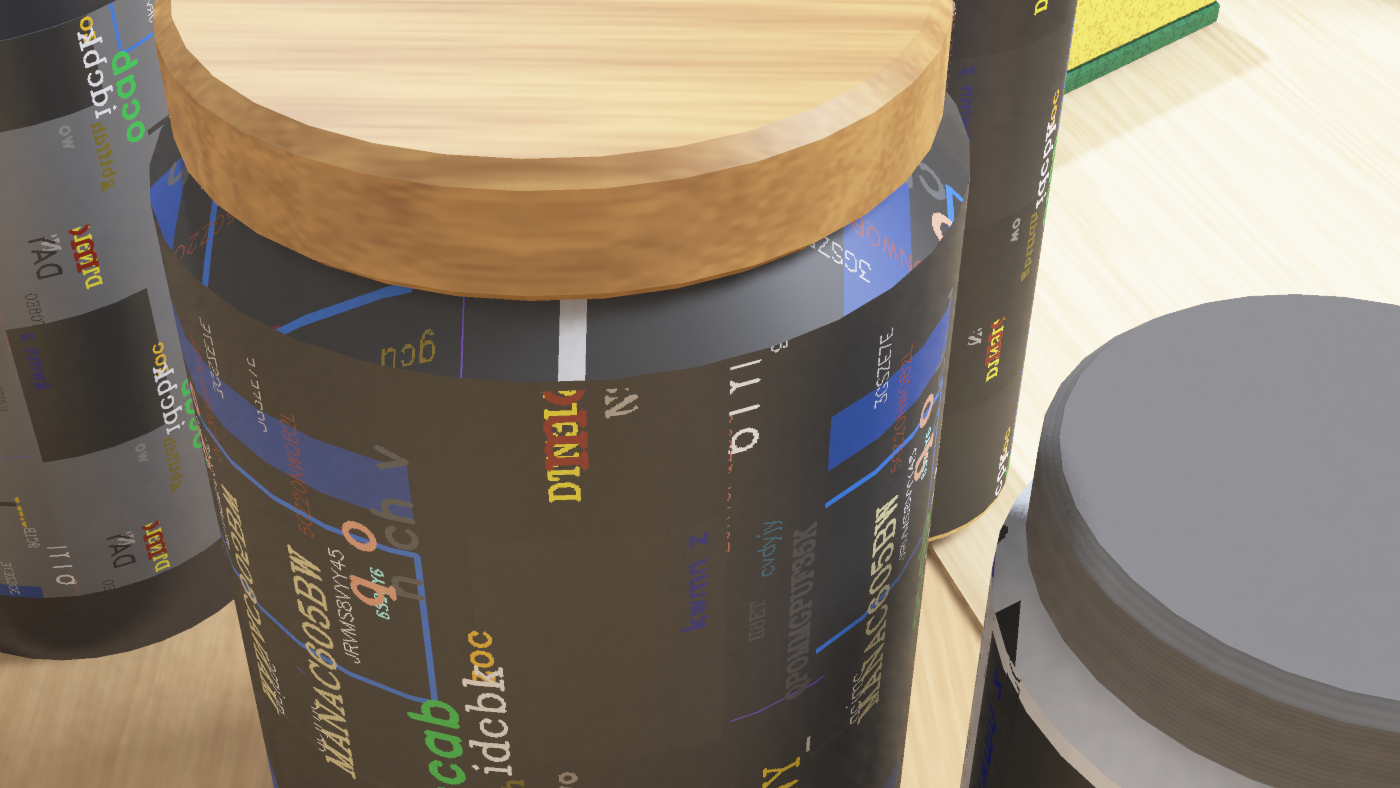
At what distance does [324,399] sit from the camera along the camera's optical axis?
172 mm

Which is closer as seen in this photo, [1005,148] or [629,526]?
[629,526]

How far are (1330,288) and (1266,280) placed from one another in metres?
0.014

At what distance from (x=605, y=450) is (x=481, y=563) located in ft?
0.063

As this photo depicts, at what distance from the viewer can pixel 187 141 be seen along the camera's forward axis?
0.576 feet

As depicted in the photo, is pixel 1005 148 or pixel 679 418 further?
pixel 1005 148

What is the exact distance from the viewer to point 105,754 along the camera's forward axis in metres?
0.297

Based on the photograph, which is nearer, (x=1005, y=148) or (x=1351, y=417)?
(x=1351, y=417)

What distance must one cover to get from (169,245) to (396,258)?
0.032 metres

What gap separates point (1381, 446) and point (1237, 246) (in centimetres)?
23.2

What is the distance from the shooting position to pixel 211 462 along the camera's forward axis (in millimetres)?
200

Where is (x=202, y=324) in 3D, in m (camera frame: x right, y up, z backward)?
(-0.049, 0.007, -0.181)

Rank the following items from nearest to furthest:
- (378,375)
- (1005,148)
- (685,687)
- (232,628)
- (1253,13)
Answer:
(378,375) → (685,687) → (1005,148) → (232,628) → (1253,13)

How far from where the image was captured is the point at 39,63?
0.249m

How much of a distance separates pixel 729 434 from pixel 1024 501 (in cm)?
5.3

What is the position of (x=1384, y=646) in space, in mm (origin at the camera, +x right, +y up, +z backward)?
(63, -23, -168)

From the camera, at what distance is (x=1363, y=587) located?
0.174 m

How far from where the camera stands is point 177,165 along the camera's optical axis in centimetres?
18.7

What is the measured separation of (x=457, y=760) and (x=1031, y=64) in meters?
0.141

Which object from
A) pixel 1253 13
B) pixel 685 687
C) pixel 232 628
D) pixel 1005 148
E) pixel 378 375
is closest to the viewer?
pixel 378 375

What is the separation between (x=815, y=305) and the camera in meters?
0.172

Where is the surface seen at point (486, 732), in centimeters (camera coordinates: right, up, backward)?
(-2.3, -3.6, -19.5)

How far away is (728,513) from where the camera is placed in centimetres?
17.9
